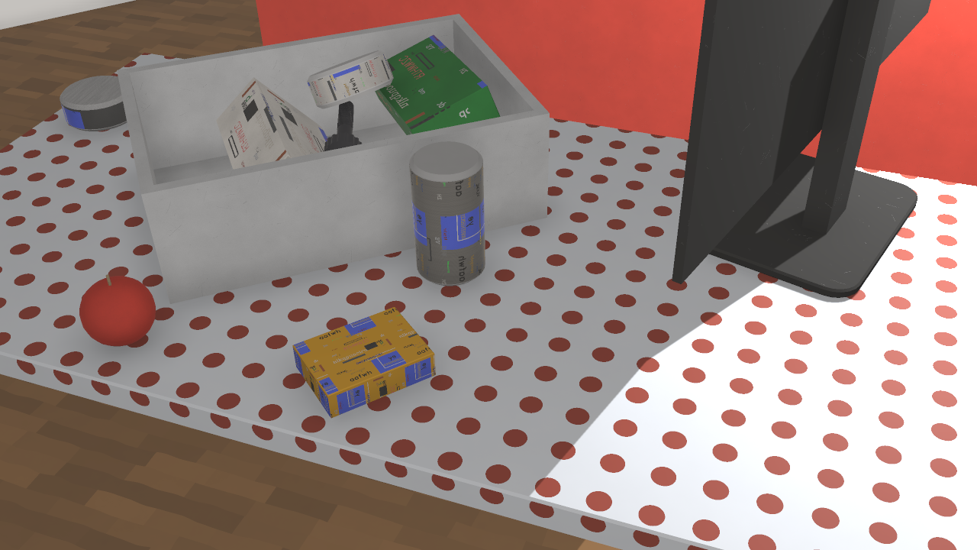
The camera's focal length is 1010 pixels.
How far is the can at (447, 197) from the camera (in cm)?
93.3
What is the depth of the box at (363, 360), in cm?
83.5
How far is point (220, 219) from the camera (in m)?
0.90
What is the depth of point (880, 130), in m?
1.39
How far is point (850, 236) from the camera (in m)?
0.99
